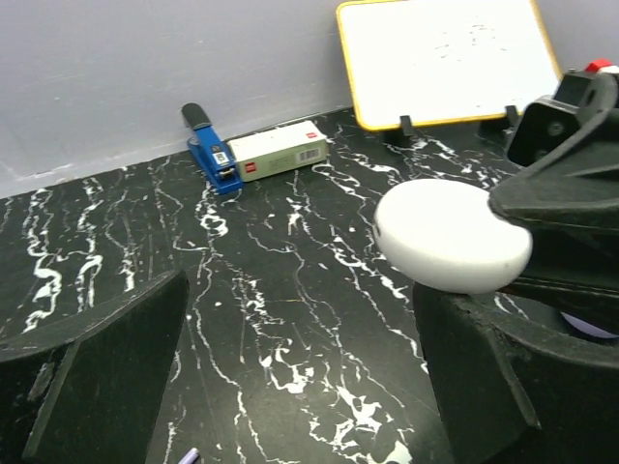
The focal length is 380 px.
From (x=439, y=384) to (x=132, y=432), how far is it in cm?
9.2

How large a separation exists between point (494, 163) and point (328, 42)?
11.96 inches

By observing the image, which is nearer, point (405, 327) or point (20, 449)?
point (20, 449)

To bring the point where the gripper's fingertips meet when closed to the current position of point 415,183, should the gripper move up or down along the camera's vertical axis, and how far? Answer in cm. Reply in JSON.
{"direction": "up", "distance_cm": 3.7}

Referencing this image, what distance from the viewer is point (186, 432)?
255 millimetres

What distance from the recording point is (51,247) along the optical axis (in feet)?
1.318

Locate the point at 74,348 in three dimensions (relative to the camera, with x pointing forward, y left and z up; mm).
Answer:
(78, 47, -24)

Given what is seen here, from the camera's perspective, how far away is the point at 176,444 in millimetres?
249

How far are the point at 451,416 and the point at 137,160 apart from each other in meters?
0.520

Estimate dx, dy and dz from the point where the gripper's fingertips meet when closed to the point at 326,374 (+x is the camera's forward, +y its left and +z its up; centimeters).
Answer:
(13.1, -1.9, -8.5)

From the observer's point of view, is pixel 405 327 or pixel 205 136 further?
pixel 205 136

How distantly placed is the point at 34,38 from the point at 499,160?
570 mm

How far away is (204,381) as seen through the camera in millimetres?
281

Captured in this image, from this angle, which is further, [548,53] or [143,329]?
[548,53]

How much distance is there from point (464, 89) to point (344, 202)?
0.837ft

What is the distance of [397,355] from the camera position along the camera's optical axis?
11.34 inches

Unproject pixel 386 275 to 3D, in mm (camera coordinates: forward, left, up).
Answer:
(347, -77, -37)

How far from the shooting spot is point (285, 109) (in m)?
0.609

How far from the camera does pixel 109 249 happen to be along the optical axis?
39.4cm

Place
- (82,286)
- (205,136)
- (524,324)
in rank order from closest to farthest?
(524,324), (82,286), (205,136)

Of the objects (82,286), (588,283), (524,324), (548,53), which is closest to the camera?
(524,324)

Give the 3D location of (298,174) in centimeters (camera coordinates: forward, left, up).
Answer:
(47.7, 0.5, 7.5)

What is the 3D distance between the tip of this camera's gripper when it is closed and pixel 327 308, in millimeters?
182

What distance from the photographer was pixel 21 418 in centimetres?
6.4

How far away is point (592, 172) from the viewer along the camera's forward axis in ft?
0.417

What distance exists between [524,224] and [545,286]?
3.1 centimetres

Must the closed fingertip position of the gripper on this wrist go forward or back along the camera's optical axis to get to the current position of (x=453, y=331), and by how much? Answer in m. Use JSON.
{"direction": "back", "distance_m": 0.041}
